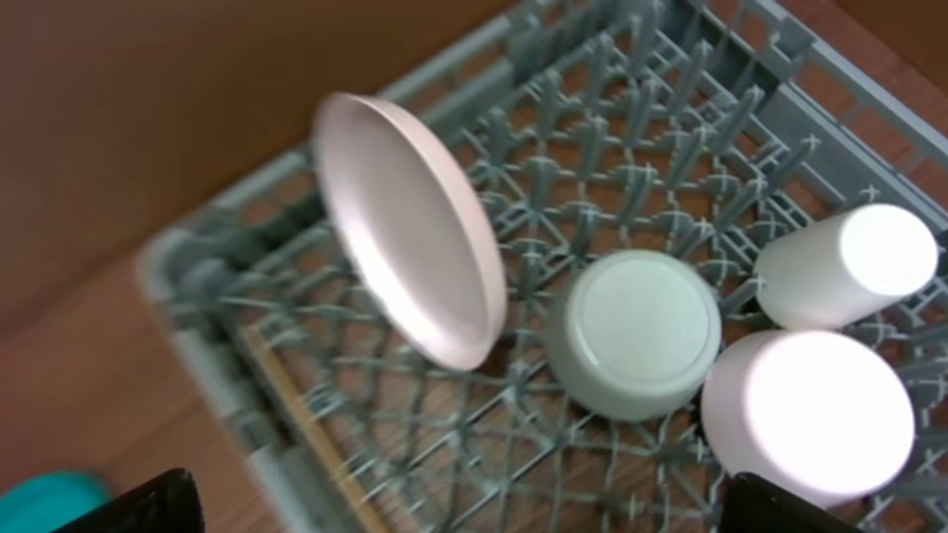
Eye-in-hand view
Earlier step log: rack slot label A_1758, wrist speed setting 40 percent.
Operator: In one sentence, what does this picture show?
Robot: It shows a grey plastic dish rack on a brown wooden surface, holding a pale pinkish round dish standing on its edge and three pale cup-like items placed upside down.
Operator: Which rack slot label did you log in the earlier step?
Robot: A_1758
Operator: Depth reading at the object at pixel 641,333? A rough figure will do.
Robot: 13 inches or so.
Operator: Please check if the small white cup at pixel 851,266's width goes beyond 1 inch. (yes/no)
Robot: yes
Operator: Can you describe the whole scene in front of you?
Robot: A grey dish rack with a lattice base and upright prongs sits on a reddish-brown wooden surface. In it are a pale pinkish dish leaning on its edge, a pale greenish cup-like item and two white ones. Part of a teal object shows at the lower left, and two dark gripper tips are at the bottom edge.
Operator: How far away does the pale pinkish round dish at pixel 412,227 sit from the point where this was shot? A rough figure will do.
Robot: Roughly 14 inches.
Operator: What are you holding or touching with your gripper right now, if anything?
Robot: The gripper does not appear to be holding anything.
